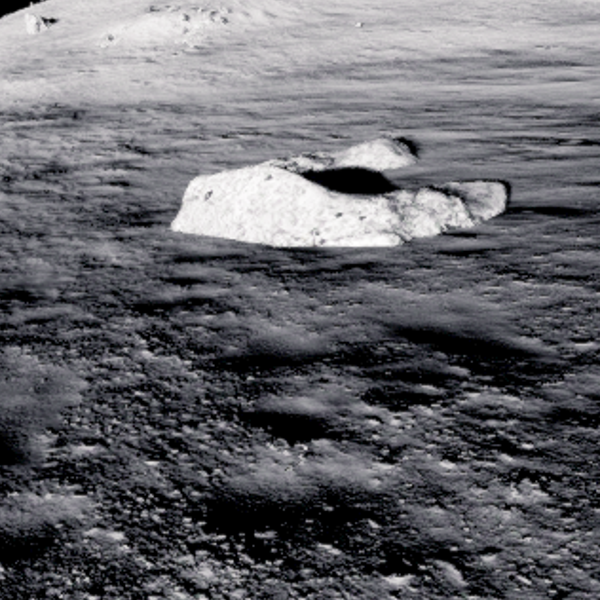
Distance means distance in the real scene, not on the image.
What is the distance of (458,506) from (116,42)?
2331 inches

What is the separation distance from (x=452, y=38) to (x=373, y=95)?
20.0 m

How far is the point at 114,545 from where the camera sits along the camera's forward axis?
3250mm

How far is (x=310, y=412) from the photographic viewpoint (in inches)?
181

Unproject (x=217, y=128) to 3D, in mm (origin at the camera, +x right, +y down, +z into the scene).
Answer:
(-3376, -6798, 23888)

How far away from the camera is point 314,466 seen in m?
3.95

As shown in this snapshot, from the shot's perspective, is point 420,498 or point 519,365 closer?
point 420,498

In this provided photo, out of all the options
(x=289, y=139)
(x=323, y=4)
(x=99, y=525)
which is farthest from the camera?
(x=323, y=4)

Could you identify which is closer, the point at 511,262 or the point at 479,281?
the point at 479,281

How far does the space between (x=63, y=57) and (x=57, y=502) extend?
5775 cm

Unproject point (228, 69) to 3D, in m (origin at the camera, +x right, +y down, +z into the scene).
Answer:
(-5.28, -16.39, 43.13)

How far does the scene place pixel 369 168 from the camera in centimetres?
1541

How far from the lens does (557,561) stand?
314cm

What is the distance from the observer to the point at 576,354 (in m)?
5.36

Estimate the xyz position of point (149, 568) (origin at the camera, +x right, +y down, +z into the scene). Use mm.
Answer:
(-800, 1412, 3084)

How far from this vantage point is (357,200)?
31.7ft

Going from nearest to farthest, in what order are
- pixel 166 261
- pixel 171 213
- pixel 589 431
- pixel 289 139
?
pixel 589 431 → pixel 166 261 → pixel 171 213 → pixel 289 139

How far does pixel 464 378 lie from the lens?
502 centimetres

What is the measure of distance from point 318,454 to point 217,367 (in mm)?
1659

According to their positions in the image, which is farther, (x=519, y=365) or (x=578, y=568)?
(x=519, y=365)

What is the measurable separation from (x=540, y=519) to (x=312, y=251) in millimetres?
6085

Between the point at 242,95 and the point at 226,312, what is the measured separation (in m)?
29.4

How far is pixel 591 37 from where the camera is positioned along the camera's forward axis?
4427 cm
